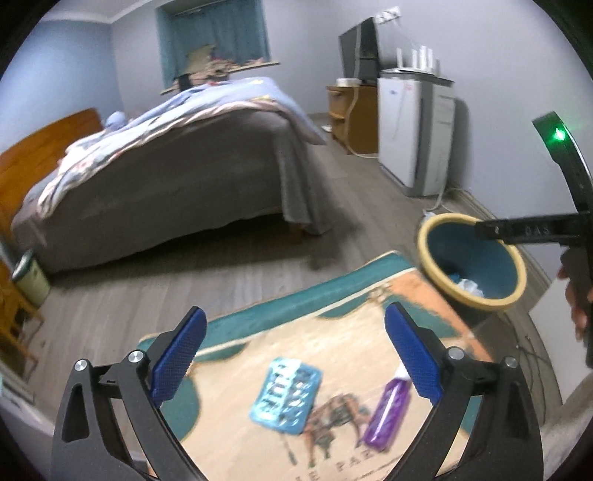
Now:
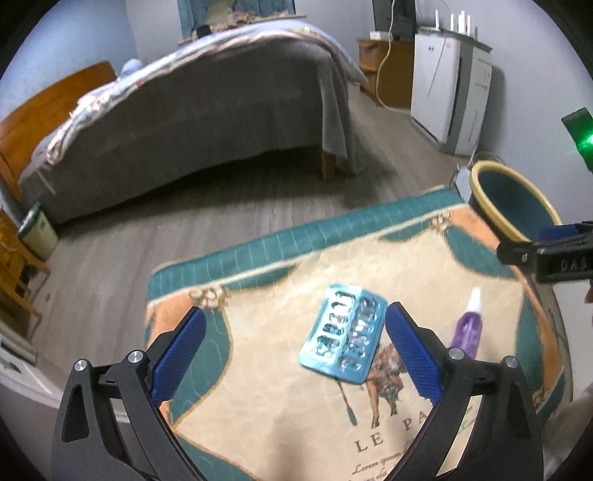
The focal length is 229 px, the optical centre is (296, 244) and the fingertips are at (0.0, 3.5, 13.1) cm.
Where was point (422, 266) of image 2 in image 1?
[357, 338]
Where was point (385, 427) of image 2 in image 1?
[320, 468]
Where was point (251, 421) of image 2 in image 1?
[214, 459]
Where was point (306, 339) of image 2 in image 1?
[254, 401]
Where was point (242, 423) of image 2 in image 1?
[208, 461]
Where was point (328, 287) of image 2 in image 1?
[273, 361]
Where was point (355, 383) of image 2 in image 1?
[293, 434]
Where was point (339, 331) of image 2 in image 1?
[280, 395]
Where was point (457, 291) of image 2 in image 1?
[388, 358]
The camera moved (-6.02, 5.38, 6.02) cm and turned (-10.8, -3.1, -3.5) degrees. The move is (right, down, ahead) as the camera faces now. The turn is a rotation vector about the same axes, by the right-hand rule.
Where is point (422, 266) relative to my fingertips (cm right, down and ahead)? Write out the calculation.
In image 1: (357, 338)
Lens distortion: too large to triangulate
Depth ≈ 25.1 cm
Right of the camera ≈ 15.5 cm
Down from the camera ≈ 2.7 cm
From the fingertips = (right, down, depth) − fingertips = (15.5, 2.7, 25.1) − (0.0, 3.5, 13.1) = (15.5, -0.8, 12.0) cm
Would the fingertips close on that exact spot? no
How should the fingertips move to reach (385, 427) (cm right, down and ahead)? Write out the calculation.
In image 1: (320, 468)
Lens distortion: too large to triangulate
Depth ≈ 15.0 cm
Right of the camera ≈ 8.3 cm
Down from the camera ≈ 17.2 cm
From the fingertips = (right, down, depth) − fingertips = (8.3, 17.2, 15.0) − (0.0, 3.5, 13.1) = (8.3, 13.7, 1.9) cm
Would the fingertips close on that exact spot? no
